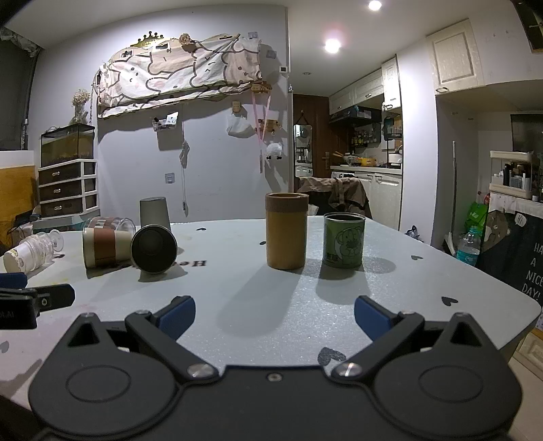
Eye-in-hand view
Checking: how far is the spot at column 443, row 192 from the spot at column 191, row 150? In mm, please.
1692 millimeters

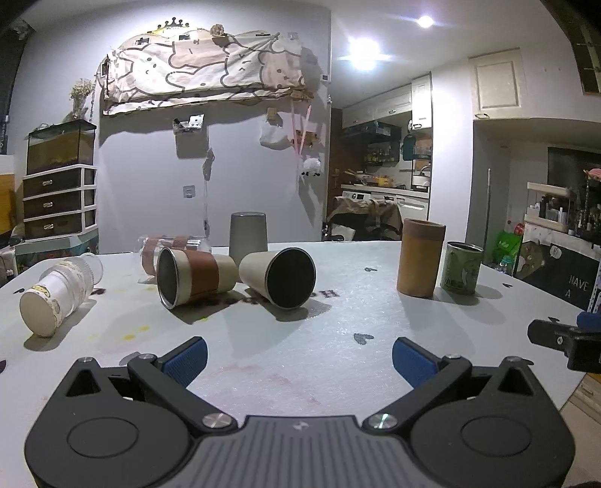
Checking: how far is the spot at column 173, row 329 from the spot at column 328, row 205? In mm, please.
1237 millimeters

